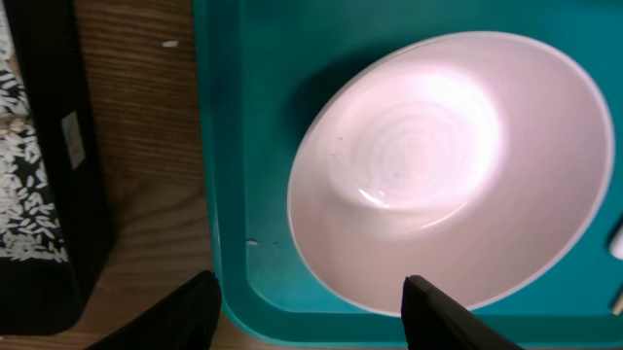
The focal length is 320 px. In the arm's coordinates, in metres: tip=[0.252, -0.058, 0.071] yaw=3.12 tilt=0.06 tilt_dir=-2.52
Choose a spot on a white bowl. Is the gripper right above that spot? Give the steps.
White bowl: at (453, 165)
Going straight down, the gripper lands at: (306, 223)
Gap right in the image ≈ 0.076 m
Gap up in the image ≈ 0.009 m
Image right, in the arm's axes = (cos(yaw), sin(yaw)) = (cos(3.12), sin(3.12)) = (-1.000, 0.022)
Image up, in the arm's axes = (-sin(yaw), cos(yaw)) = (-0.022, -1.000)
Move = gap right · image right + gap up · image up = 0.076 · (-1.000, 0.022) + 0.009 · (-0.022, -1.000) = (-0.076, -0.007) m
Target = tip + move = (0.252, -0.058) + (-0.076, -0.007) = (0.176, -0.065) m
Distance to move = √((-0.076)² + (-0.007)²) = 0.076 m
Lined up (within 0.02 m)? 0.076 ≥ 0.02, so no
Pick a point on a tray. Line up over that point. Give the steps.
Tray: at (284, 49)
Going straight down, the gripper lands at: (306, 223)
Gap right in the image ≈ -0.009 m
Gap up in the image ≈ 0.064 m
Image right, in the arm's axes = (cos(yaw), sin(yaw)) = (cos(3.12), sin(3.12)) = (-1.000, 0.022)
Image up, in the arm's axes = (-sin(yaw), cos(yaw)) = (-0.022, -1.000)
Move = gap right · image right + gap up · image up = -0.009 · (-1.000, 0.022) + 0.064 · (-0.022, -1.000) = (0.008, -0.064) m
Target = tip + move = (0.252, -0.058) + (0.008, -0.064) = (0.260, -0.122) m
Distance to move = √(0.008² + (-0.064)²) = 0.064 m
Lined up before the move (within 0.02 m)? 0.064 ≥ 0.02, so no
